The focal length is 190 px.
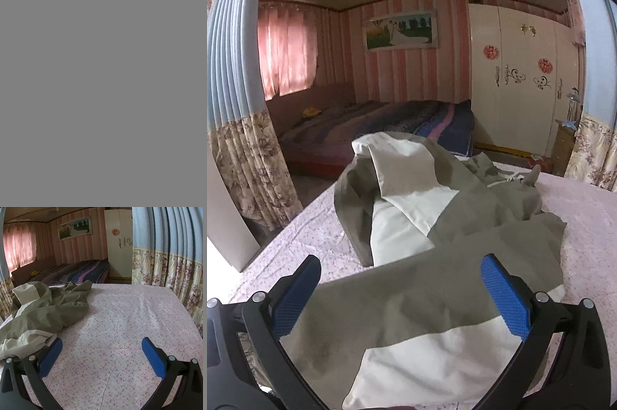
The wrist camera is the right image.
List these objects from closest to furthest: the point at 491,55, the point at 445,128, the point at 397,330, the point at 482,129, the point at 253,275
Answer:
the point at 397,330 → the point at 253,275 → the point at 445,128 → the point at 491,55 → the point at 482,129

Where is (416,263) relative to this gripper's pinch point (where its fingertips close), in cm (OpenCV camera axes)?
(1.4, 3.2, 8.0)

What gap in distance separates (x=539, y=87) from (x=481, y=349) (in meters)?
2.850

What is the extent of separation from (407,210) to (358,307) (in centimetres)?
15.8

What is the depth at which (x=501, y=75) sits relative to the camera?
1905 mm

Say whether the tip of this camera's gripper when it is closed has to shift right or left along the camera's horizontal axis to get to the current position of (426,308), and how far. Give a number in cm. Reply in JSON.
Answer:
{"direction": "right", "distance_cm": 2.5}

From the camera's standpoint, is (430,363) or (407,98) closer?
(430,363)

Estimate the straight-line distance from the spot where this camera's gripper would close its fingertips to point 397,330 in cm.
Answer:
10.3

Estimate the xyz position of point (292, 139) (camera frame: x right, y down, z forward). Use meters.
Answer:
(-1.285, -0.717, 1.734)

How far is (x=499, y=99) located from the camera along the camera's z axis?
210.0 centimetres

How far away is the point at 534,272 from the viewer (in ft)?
0.571

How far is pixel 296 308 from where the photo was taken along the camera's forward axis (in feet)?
0.226

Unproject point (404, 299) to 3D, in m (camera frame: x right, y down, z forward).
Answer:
(-0.007, 0.104, 0.197)

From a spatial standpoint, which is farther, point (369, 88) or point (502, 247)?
point (369, 88)

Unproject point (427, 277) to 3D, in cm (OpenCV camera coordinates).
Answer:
(1.9, 8.0, 20.5)

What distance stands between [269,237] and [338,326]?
4.993 ft

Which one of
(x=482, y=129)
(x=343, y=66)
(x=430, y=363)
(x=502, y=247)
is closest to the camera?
(x=430, y=363)

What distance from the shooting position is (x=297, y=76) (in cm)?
195.5

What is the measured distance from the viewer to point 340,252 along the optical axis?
1.041ft

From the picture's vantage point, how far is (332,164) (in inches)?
68.89

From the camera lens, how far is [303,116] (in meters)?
2.172

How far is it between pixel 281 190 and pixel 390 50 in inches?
116.00

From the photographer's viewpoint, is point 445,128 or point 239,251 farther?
point 445,128

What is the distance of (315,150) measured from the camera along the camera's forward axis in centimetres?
171.2

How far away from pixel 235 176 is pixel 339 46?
10.288 ft

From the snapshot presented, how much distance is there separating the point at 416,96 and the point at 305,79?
6.085ft

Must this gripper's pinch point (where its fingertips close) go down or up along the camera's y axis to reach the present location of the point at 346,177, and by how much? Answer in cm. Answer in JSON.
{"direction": "up", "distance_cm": 8.0}
